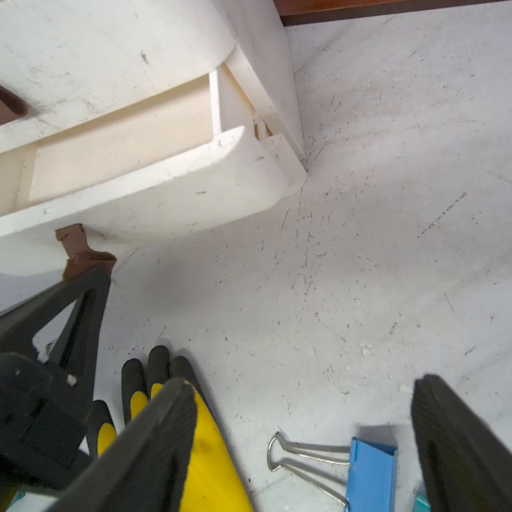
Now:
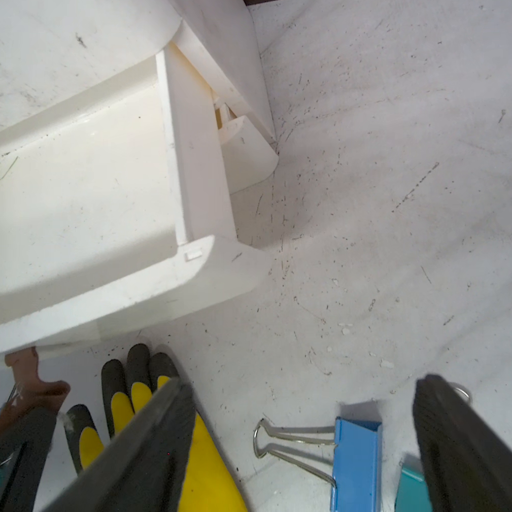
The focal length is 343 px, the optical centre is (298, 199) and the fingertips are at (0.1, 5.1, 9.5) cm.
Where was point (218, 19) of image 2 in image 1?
[262, 40]
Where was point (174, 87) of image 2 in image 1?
[223, 103]
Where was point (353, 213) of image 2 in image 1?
[378, 235]
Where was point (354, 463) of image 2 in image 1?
[368, 486]
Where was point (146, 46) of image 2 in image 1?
[202, 65]
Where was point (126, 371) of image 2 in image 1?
[145, 371]
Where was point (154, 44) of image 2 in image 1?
[209, 64]
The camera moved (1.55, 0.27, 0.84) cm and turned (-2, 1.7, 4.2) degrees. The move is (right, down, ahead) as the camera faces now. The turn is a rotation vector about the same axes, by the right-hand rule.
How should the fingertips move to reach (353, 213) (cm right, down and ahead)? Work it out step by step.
In image 1: (378, 235)
Lens distortion: small
Corrected for the turn = (378, 235) rotated by (2, -1.7, -4.2) degrees = (369, 217)
Shift in x = 369 - 353 = 16 px
Pixels from centre = 369 - 298 = 71 px
Depth = (focal length · move right - pixels from centre · move ahead) / shift = (343 · 1.55 - 71 · 0.84) / 16 = (531.65 - 59.64) / 16 = 472.01 / 16 = 29.5 cm
Right of the camera = (x - centre x) · depth / focal length = (353 - 298) · 29.5 / 343 = 4.7 cm
Down from the camera = (y - centre y) · depth / focal length = (213 - 199) · 29.5 / 343 = 1.2 cm
From the fingertips = (right, down, depth) - fingertips = (4.7, 1.2, 29.5) - (0.1, 5.1, 9.5) = (4.6, -3.9, 20.0) cm
Between the fingers? no
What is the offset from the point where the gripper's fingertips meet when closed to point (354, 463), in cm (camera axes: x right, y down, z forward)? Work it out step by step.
In image 1: (368, 486)
Lens distortion: small
Corrected for the turn = (368, 486) rotated by (2, -1.7, -4.2) degrees = (375, 459)
Shift in x = 375 - 354 = 21 px
Pixels from centre = 375 - 298 = 77 px
Depth = (focal length · move right - pixels from centre · move ahead) / shift = (343 · 1.55 - 77 · 0.84) / 21 = (531.65 - 64.68) / 21 = 466.97 / 21 = 22.2 cm
Right of the camera ≈ 3.7 cm
Down from the camera ≈ 16.0 cm
From the fingertips = (right, down, depth) - fingertips = (3.7, 16.0, 22.2) - (0.1, 5.1, 9.5) = (3.6, 10.9, 12.7) cm
Between the fingers? no
